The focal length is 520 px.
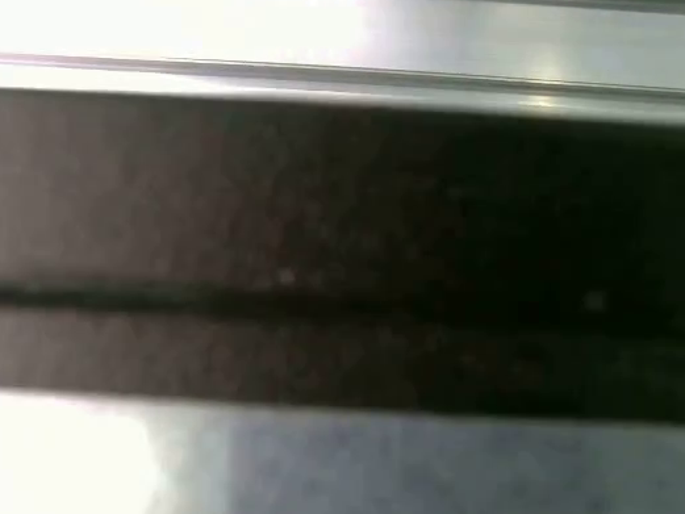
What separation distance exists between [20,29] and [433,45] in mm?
160

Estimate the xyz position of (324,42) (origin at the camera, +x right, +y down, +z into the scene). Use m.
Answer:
(-0.007, -0.083, 0.202)

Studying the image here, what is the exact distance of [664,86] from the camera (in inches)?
7.94

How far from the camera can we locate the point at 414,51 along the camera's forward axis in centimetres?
20.2

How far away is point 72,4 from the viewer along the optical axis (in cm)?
20.2

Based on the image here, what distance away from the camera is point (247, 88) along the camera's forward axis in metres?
0.20

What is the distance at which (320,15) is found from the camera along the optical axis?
0.20 meters

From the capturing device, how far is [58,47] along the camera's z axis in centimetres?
20.1

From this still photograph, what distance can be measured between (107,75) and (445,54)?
0.429 ft

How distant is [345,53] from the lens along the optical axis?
0.20 metres

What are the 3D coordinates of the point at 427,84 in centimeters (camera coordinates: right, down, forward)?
(3.3, -6.7, 20.3)

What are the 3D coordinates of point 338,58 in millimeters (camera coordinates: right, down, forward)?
(-1, -77, 202)

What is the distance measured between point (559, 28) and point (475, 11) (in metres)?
0.03

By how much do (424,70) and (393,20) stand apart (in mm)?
23

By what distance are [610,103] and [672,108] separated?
24 mm

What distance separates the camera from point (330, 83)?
20.3 cm

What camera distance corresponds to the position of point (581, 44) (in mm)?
203

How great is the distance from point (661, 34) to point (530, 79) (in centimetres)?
5.6
